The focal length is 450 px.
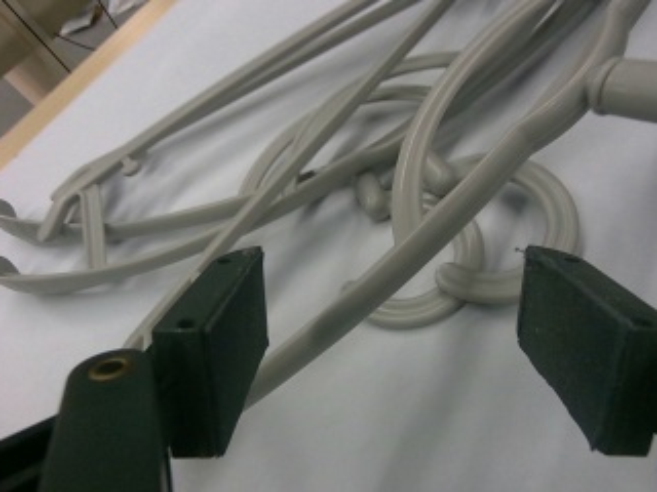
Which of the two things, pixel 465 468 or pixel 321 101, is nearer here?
pixel 465 468

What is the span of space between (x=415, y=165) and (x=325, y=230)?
87mm

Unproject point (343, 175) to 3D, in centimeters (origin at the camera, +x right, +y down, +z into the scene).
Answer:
(0.8, -3.3, 21.0)

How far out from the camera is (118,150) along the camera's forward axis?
0.282 meters

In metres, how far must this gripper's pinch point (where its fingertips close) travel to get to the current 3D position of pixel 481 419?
0.069

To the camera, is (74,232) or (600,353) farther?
(74,232)

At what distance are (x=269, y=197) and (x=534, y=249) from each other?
13.2 cm

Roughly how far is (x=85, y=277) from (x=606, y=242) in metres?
0.233

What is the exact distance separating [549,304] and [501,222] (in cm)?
9.9

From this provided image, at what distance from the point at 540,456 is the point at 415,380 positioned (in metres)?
0.046

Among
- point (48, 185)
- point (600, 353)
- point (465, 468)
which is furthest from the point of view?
point (48, 185)

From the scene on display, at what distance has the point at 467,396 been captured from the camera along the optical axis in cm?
14.9

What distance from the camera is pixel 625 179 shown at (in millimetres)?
173

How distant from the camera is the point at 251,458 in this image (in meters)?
0.163

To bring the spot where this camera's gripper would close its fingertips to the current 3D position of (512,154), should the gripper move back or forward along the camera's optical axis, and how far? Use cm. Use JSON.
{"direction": "back", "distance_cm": 2.3}

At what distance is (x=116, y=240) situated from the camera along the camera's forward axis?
0.253 metres

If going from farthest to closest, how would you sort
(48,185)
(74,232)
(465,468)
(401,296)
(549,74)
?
1. (48,185)
2. (74,232)
3. (549,74)
4. (401,296)
5. (465,468)

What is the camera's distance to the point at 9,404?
0.215 meters

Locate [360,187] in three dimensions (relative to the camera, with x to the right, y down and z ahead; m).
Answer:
(0.015, -0.027, 0.204)

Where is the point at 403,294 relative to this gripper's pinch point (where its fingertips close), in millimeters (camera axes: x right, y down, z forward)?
(12, 13, 67)

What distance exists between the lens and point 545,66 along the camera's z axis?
21.9 cm

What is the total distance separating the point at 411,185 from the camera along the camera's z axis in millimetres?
122

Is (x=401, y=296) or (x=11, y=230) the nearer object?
(x=401, y=296)

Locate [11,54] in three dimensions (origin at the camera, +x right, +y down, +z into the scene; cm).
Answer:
(-91.7, -55.8, 134.1)

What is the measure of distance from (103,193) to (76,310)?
8.2 centimetres

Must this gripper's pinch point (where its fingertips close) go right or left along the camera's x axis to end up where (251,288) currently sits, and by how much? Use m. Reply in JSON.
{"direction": "left", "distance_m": 0.034}

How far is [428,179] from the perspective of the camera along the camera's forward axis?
0.616 ft
